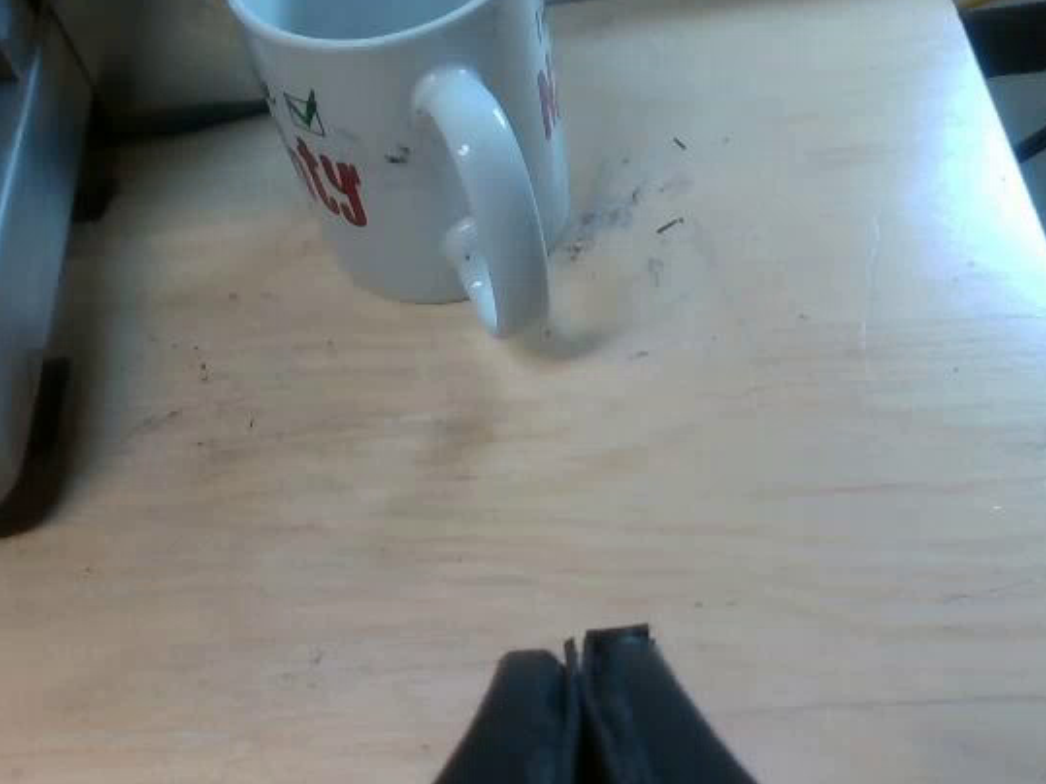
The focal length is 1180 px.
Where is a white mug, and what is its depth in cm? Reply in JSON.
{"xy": [404, 144], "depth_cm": 31.1}
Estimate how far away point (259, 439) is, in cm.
34.8
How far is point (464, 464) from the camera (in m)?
0.336
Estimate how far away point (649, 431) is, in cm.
33.5
